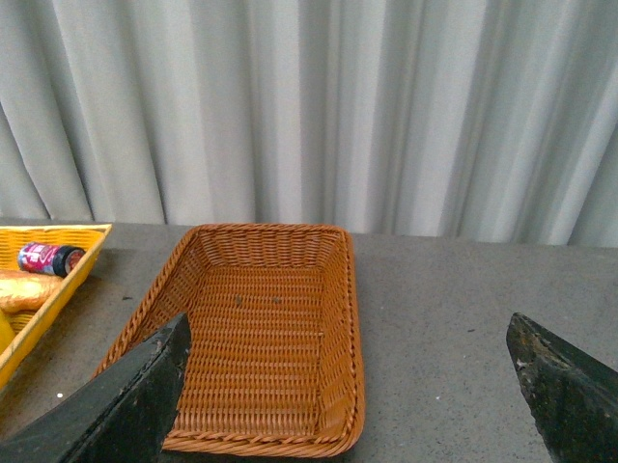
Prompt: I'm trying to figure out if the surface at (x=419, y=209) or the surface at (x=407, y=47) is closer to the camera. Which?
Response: surface at (x=407, y=47)

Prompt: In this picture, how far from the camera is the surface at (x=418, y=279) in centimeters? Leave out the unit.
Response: 58.8

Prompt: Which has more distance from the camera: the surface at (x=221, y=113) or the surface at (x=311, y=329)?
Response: surface at (x=221, y=113)

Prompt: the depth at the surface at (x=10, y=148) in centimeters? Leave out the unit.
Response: 66.0

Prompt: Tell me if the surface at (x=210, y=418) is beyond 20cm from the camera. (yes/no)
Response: yes

